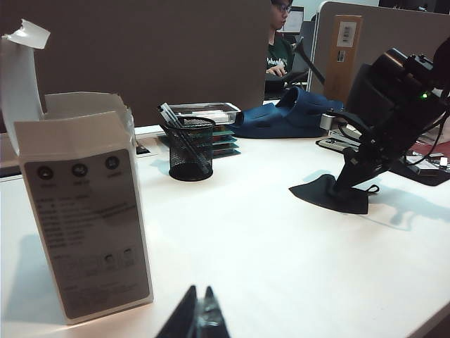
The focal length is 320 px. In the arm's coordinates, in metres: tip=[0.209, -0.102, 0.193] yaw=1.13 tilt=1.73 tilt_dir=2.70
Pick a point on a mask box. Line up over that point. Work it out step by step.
Mask box: at (84, 225)
Spot straight below the gripper: below the image
Offset right in the image: about -0.110 m
Offset up in the image: about 0.146 m
Image right, in the arm's axes = (cos(yaw), sin(yaw)) = (cos(1.13), sin(1.13)) = (0.427, 0.904)
Image up, in the arm's axes = (-sin(yaw), cos(yaw)) = (-0.904, 0.427)
Move = offset right * image right + offset up * image up = -0.110 * (0.427, 0.904) + 0.146 * (-0.904, 0.427) = (-0.179, -0.037) m
New position = tip + move = (0.209, -0.102) + (-0.179, -0.037) = (0.030, -0.139) m
Distance to move = sqrt((-0.179)^2 + (-0.037)^2) = 0.183 m
Lined up already (within 0.02 m)? 0.183 >= 0.02, so no
